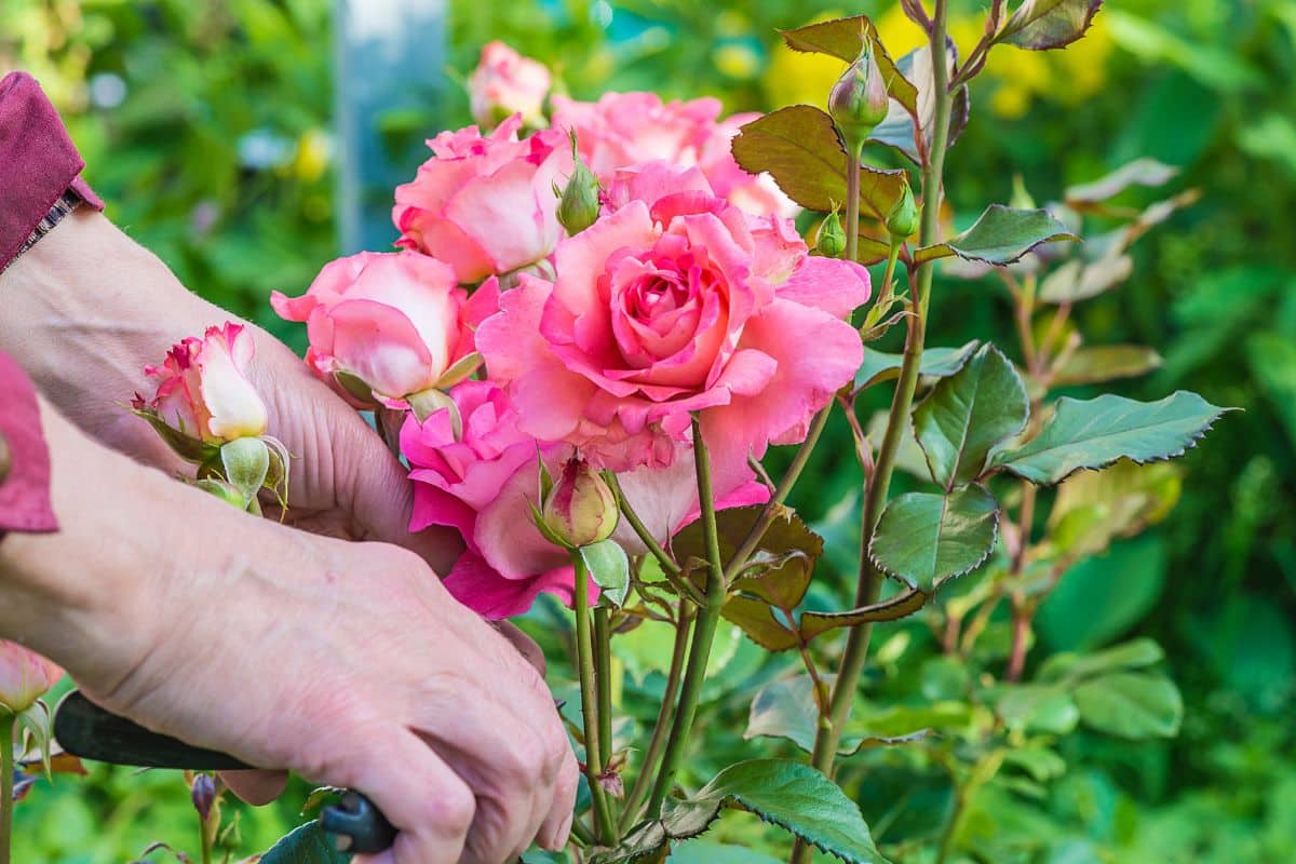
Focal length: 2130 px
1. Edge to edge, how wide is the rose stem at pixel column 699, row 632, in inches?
0.2 inches.
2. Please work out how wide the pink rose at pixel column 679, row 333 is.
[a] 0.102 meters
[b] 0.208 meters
a
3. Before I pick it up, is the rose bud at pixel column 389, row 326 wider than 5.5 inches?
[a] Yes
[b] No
b
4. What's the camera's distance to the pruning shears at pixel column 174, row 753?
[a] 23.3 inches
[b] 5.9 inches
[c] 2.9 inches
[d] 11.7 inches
a
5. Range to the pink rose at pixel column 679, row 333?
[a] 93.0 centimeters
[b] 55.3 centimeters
b
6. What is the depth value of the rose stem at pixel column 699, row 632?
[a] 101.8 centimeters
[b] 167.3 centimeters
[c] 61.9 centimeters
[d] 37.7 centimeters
c
